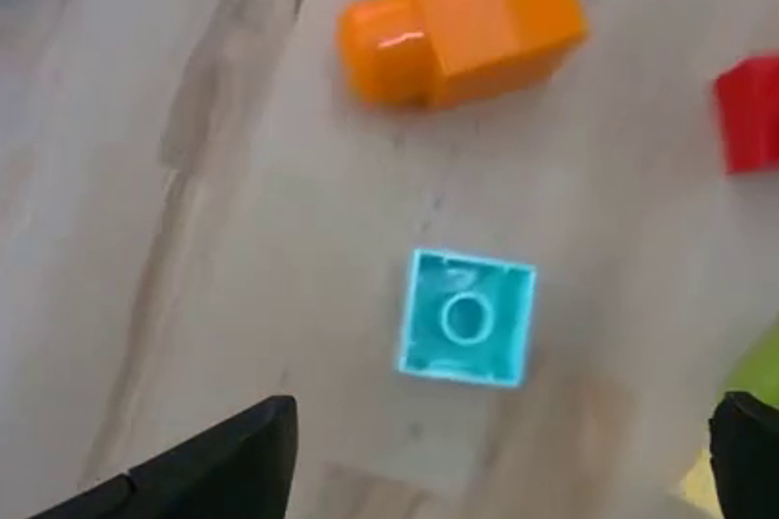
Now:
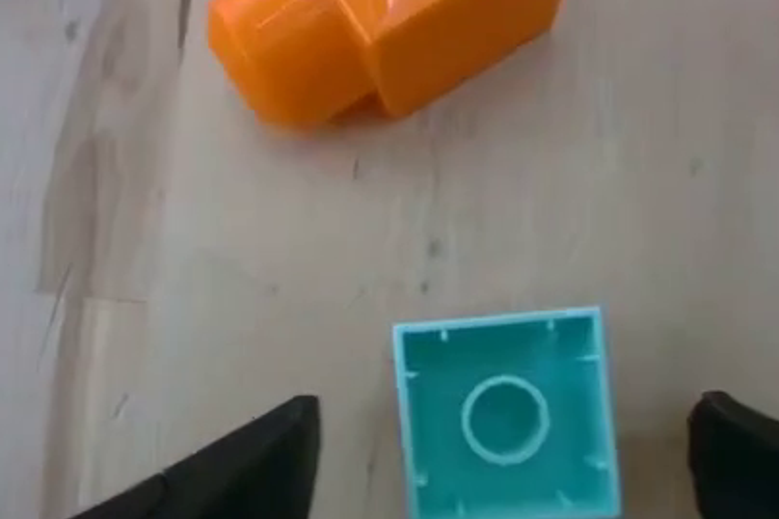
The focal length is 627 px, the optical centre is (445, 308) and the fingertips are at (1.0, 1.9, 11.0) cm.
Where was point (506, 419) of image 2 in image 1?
[465, 318]
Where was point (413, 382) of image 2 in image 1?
[419, 285]
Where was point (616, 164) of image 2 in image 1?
[563, 180]
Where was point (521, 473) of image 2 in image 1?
[467, 351]
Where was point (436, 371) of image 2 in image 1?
[432, 281]
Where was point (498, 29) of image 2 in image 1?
[516, 78]
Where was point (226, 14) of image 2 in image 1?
[358, 19]
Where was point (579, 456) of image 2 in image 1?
[502, 350]
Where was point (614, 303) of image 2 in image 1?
[543, 265]
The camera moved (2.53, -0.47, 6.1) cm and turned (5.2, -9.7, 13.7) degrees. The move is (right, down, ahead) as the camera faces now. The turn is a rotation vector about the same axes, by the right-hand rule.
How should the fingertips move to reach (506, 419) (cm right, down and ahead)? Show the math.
Same point in image 1: (465, 318)
Lens distortion: small
Without the rotation = (465, 318) rotated by (-5.2, 9.7, -13.7) degrees = (581, 357)
Shift in x = 581 - 506 = 75 px
Pixels from centre = 581 - 445 = 136 px
Depth = (focal length * move right - pixels from centre * move ahead) / shift = (627 * 2.53 - 136 * 6.1) / 75 = (1586.31 - 829.6) / 75 = 756.71 / 75 = 10.1 cm
Right of the camera = (x - centre x) * depth / focal length = (506 - 445) * 10.1 / 627 = 1.0 cm
Down from the camera = (y - centre y) * depth / focal length = (419 - 308) * 10.1 / 627 = 1.8 cm
Offset = (right, down, depth) - fingertips = (1.0, 1.8, 10.1) - (1.0, 1.9, 11.0) = (0.0, -0.1, -0.9) cm
Between the fingers? yes
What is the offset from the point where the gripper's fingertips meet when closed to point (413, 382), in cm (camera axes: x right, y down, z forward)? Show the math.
Same point in image 1: (419, 285)
Lens distortion: small
Without the rotation = (419, 285) rotated by (-5.2, 9.7, -13.7) degrees = (527, 336)
Shift in x = 527 - 413 = 114 px
Pixels from centre = 527 - 445 = 82 px
Depth = (focal length * move right - pixels from centre * move ahead) / shift = (627 * 2.53 - 82 * 6.1) / 114 = (1586.31 - 500.2) / 114 = 1086.11 / 114 = 9.5 cm
Right of the camera = (x - centre x) * depth / focal length = (413 - 445) * 9.5 / 627 = -0.5 cm
Down from the camera = (y - centre y) * depth / focal length = (382 - 308) * 9.5 / 627 = 1.1 cm
Offset = (right, down, depth) - fingertips = (-0.5, 1.1, 9.5) - (1.0, 1.9, 11.0) = (-1.5, -0.8, -1.5) cm
Between the fingers? maybe
